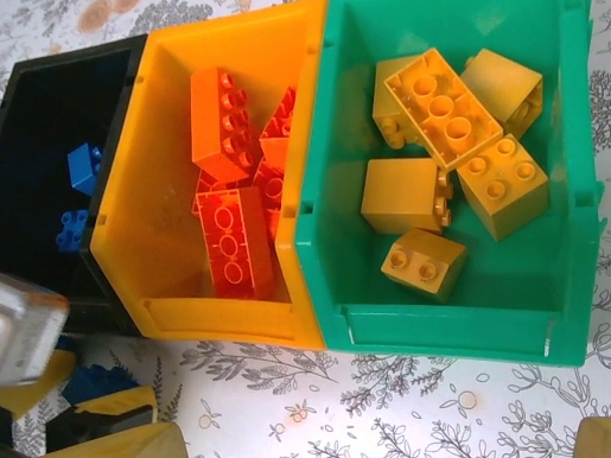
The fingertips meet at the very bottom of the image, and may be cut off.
In the pointing direction, the distance still to close between the jaws and the blue lego at (x=84, y=158) is 26.9 cm.
The camera sees the yellow-orange brick at (x=504, y=185) at a depth of 21.4 cm.
In this image, the depth of the red-orange lego at (x=224, y=135) is roughly 26.8 cm.
From the wrist cam's viewpoint, getting the tool on the red-orange lego at (x=224, y=135) means going up.
To point right at the blue lego at (x=84, y=158), I need to shift 21.1 cm left and 0.1 cm up.
The gripper's vertical error to the yellow-orange brick at (x=504, y=185), expressed in its own frame, is 1.5 cm up.
